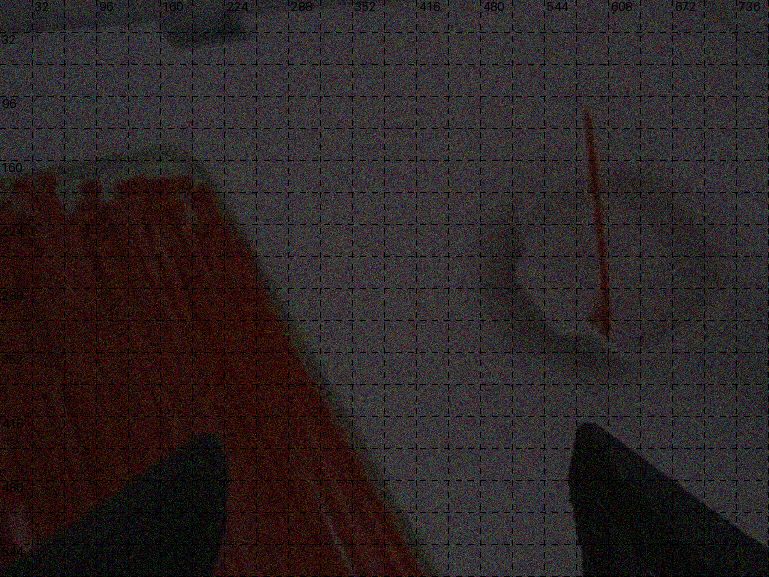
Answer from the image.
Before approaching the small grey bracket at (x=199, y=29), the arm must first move 15.8 cm to the left and 5.4 cm up.
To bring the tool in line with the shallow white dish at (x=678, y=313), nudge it right.
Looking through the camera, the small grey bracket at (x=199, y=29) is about 42.2 cm away.
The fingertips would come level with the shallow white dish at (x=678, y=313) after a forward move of 29.3 cm.
